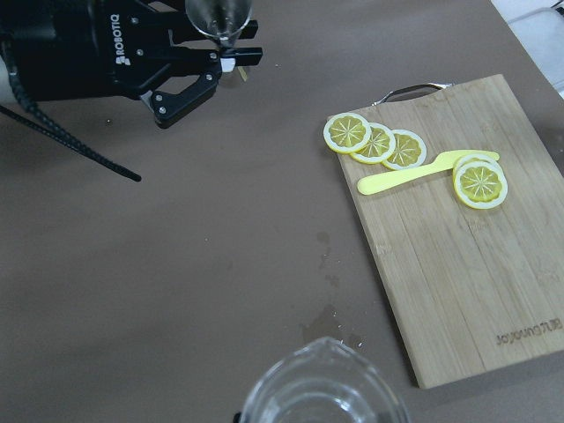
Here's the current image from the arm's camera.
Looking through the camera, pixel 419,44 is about 58 centimeters away.
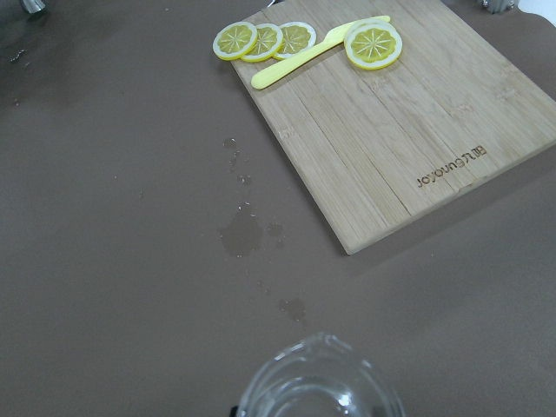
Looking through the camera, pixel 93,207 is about 45 centimeters away.
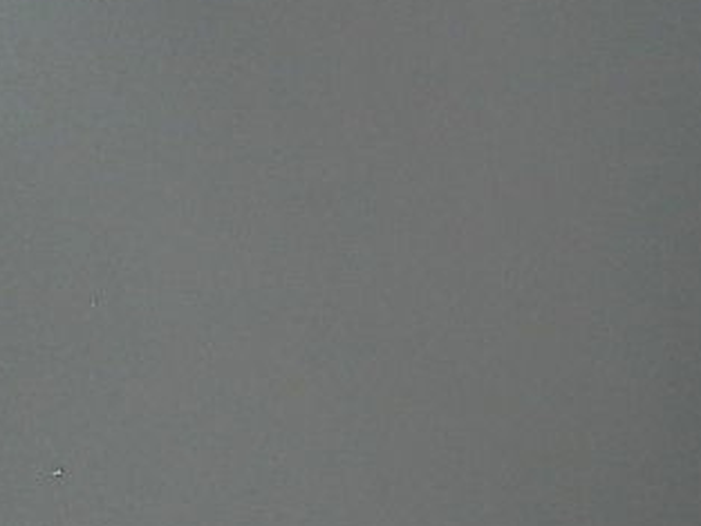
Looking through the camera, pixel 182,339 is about 41 centimeters away.
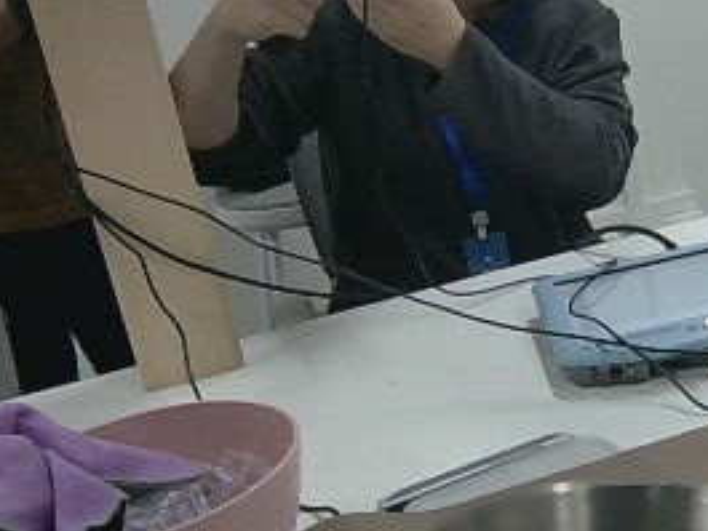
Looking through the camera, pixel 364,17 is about 121 centimeters away.
